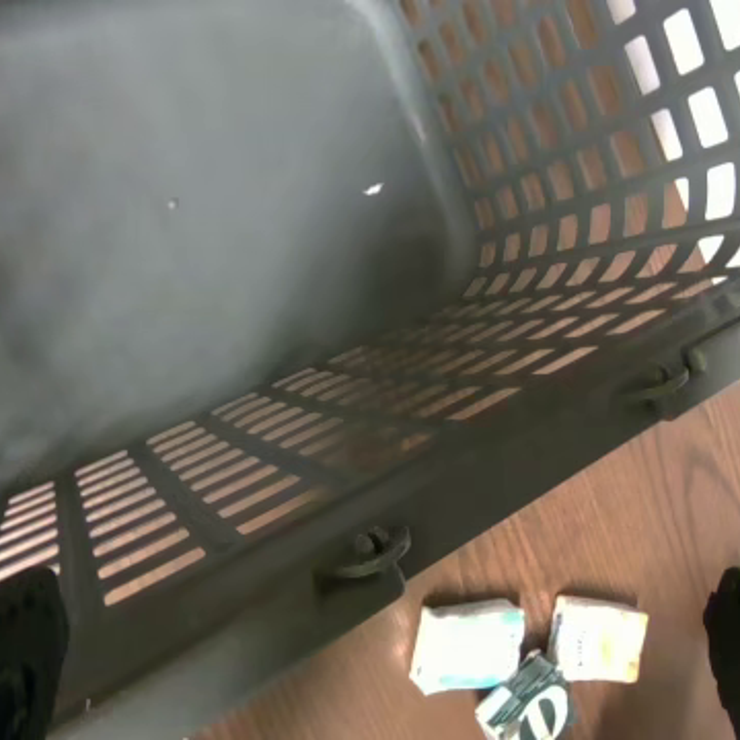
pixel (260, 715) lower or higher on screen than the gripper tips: lower
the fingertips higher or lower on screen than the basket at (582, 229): lower
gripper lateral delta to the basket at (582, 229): 11 centimeters to the right
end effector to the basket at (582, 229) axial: 30 centimeters
